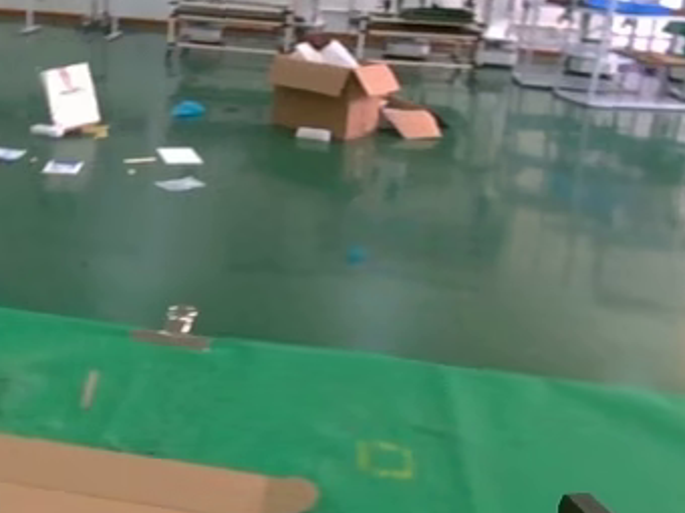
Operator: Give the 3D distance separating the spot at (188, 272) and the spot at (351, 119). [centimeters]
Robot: It's about 175.4 centimeters.
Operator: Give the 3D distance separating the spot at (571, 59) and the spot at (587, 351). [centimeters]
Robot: It's about 468.3 centimeters.
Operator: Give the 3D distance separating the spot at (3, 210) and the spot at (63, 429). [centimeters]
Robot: It's about 267.9 centimeters.
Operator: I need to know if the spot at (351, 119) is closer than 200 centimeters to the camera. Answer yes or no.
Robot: No
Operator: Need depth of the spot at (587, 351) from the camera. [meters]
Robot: Close to 2.647 meters.
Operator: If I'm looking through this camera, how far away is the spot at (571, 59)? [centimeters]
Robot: It's roughly 675.4 centimeters from the lens.
